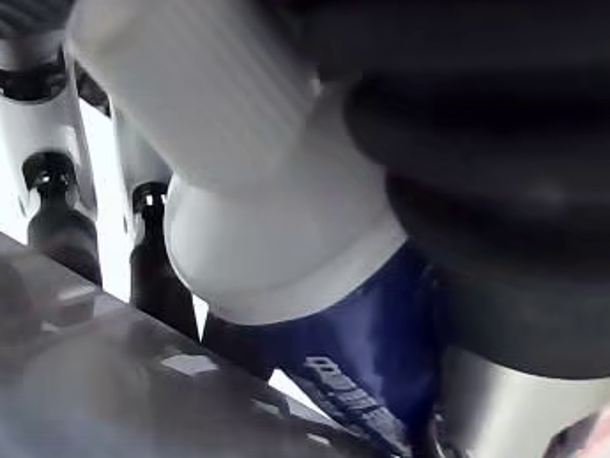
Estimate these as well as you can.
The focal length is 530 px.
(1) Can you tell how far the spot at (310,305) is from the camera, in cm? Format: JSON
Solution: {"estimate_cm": 8.1}
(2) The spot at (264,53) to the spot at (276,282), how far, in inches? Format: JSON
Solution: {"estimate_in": 1.3}
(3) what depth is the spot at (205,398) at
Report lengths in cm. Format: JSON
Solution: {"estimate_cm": 7.9}
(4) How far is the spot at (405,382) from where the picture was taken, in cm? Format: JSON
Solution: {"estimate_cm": 9.6}
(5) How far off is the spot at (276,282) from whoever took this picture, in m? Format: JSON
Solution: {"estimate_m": 0.079}
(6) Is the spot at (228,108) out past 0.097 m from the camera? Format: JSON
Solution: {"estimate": false}
